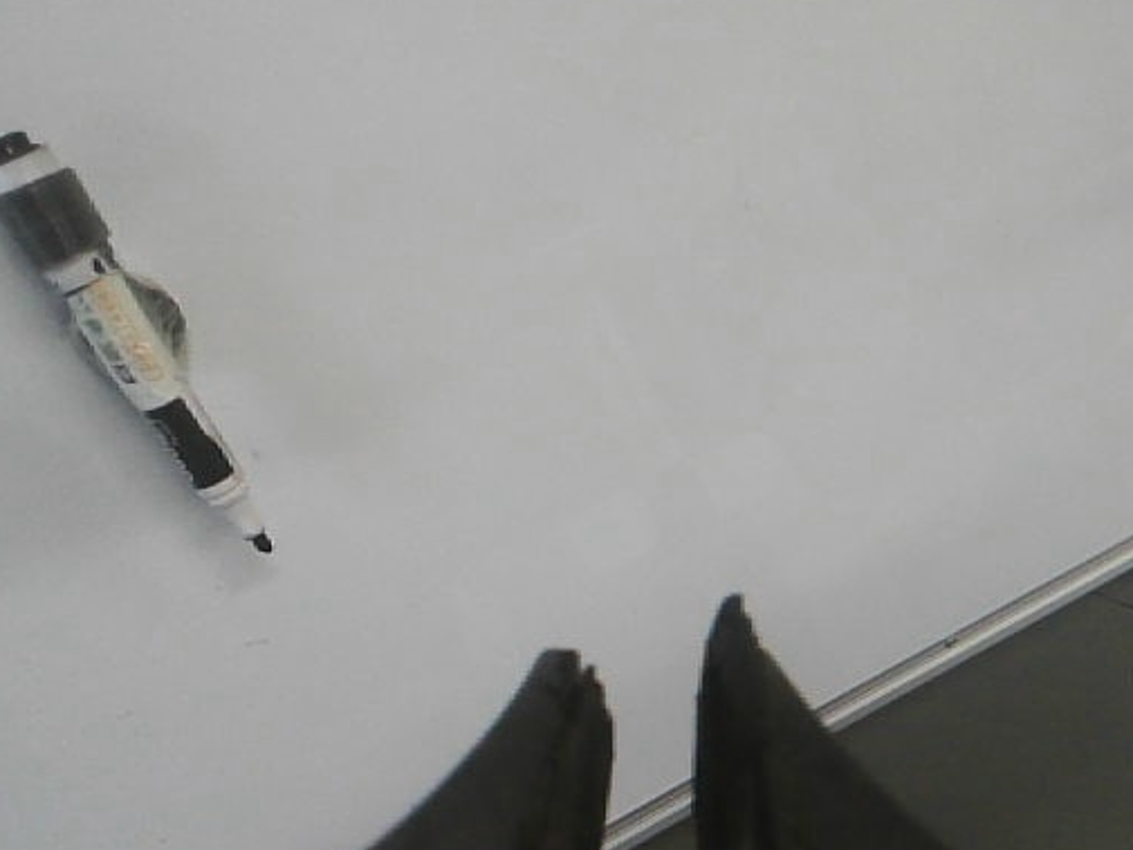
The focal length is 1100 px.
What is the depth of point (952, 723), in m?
1.233
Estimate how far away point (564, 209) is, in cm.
36.8
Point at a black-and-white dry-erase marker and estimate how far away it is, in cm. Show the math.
Position in the image: (39, 198)
Endpoints: (2, 135), (264, 524)
Span in the image = sqrt((264 - 2)**2 + (524 - 135)**2) = 469 px
Physical span ~ 12.8 cm
Distance from the camera = focal length * physical span / span in the image = 1100 * 12.8 / 469 = 30.0 cm
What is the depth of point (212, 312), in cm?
33.9
